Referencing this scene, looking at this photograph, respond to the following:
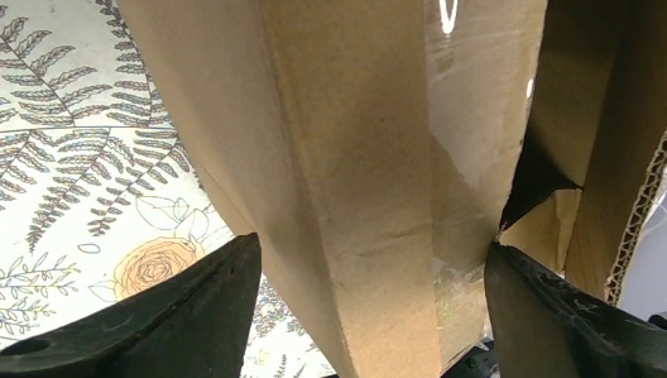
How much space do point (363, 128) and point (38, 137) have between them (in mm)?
139

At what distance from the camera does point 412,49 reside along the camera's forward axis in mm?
89

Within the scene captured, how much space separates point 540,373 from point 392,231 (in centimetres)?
4.1

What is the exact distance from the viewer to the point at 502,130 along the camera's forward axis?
0.368ft

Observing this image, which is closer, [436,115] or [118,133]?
[436,115]

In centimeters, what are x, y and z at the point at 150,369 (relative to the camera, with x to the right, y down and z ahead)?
(-2.6, 2.6, 7.9)

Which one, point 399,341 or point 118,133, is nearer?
point 399,341

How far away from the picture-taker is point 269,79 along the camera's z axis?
0.09 m

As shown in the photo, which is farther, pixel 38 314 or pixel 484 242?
pixel 38 314

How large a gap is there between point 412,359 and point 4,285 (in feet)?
0.51

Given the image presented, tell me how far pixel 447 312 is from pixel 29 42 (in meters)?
0.15

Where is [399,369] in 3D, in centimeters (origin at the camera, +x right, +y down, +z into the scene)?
(2.1, 5.6, 16.7)

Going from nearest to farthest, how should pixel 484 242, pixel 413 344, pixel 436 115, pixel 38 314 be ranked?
pixel 436 115
pixel 484 242
pixel 413 344
pixel 38 314

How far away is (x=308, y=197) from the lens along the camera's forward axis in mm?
102

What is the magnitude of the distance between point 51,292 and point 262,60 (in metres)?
0.19

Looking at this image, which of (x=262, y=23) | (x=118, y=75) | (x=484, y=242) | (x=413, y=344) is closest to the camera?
(x=262, y=23)

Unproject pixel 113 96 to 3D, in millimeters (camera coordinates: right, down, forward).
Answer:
(-75, -32, 194)

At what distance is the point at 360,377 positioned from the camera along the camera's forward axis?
157 mm

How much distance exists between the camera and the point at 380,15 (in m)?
0.08

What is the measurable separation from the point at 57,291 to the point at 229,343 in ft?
0.47

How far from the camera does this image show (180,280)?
112mm

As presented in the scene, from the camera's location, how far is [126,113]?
0.658 ft

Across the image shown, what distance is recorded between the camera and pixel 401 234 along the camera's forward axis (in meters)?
0.12
